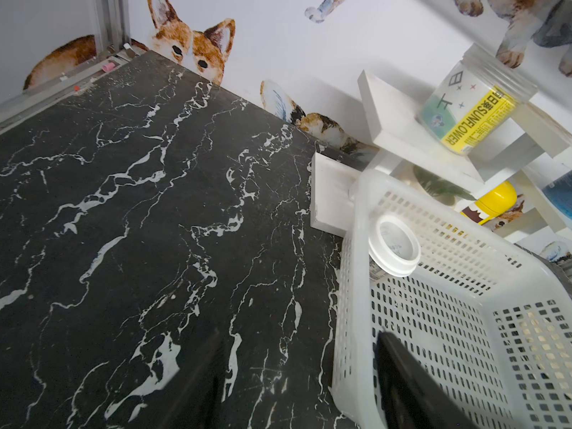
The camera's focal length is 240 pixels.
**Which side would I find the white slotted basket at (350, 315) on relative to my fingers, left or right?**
Right

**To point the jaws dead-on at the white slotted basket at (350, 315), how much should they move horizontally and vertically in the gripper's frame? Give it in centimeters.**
3.6 centimeters right and 6.2 centimeters down

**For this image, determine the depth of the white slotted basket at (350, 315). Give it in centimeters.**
Around 18.3 centimeters

